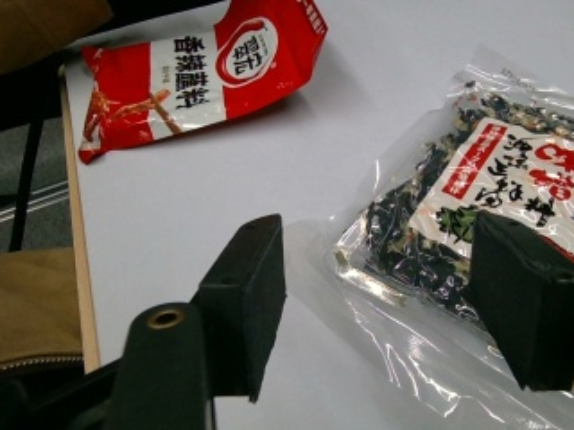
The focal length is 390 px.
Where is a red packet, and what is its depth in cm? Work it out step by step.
Position in the image: (178, 85)
Endpoints: (89, 105), (327, 29)
Size in pixels = √((327 - 89)² + (105 - 29)²) = 250 px
Real size ≈ 20.4 cm
Depth = focal length × real size / size in pixels = 390 × 20.4 / 250 = 31.8 cm
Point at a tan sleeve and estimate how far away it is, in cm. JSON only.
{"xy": [20, 31], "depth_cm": 32.4}
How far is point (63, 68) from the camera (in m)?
0.38
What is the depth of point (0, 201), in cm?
116.9
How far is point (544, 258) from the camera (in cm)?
7.7
